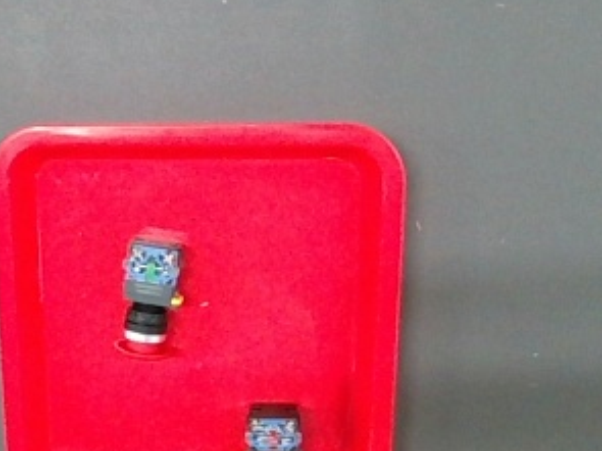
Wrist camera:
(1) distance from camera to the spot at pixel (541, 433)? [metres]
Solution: around 0.553 m
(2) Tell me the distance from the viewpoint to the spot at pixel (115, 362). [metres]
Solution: around 0.540 m
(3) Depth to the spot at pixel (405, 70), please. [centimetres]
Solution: around 51.9 cm
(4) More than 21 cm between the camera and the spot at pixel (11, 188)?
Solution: yes
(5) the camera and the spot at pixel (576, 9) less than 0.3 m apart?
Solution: no
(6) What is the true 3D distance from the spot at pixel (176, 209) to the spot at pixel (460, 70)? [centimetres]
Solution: around 19.9 cm
